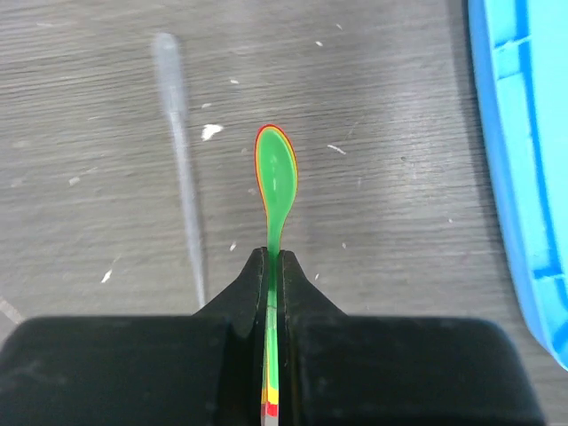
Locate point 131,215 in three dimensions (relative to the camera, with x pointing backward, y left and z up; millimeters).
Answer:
(-193, 82, 1)

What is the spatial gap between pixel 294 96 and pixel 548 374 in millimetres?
213

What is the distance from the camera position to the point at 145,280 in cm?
20.2

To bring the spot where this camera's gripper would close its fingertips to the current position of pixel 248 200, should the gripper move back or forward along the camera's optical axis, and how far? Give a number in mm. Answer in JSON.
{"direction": "forward", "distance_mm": 37}

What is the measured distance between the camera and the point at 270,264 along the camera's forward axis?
136 millimetres

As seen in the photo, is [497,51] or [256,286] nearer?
[256,286]

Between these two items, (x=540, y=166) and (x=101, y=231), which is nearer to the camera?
(x=540, y=166)

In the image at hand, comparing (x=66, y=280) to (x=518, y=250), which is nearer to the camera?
(x=518, y=250)

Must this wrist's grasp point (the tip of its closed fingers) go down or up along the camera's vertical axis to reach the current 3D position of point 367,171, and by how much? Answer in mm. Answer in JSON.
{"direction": "up", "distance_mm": 41}

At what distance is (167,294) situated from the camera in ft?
0.668

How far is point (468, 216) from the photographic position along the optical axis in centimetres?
17.9

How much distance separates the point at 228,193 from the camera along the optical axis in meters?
0.186

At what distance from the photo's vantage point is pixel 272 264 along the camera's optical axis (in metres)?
0.137

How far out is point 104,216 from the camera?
0.194 m

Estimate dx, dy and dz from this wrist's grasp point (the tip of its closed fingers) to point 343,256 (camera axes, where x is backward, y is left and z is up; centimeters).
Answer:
(-4.1, -3.7, -0.4)

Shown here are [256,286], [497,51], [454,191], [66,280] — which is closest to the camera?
[256,286]

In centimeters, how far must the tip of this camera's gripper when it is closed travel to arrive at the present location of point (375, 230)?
6.5

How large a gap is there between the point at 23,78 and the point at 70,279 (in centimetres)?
11.3

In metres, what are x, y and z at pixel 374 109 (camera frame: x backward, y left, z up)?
(-0.170, -0.047, 0.053)

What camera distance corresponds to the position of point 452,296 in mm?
191

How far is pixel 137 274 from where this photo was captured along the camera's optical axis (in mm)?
202

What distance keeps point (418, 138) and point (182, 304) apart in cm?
15.8

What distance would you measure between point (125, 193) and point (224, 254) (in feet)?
0.208

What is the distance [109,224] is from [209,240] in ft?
0.188

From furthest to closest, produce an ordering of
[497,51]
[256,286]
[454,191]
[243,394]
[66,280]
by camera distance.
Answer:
[66,280], [454,191], [497,51], [256,286], [243,394]

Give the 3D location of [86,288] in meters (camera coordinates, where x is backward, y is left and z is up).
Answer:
(-0.207, 0.115, -0.043)

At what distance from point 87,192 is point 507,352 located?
206 millimetres
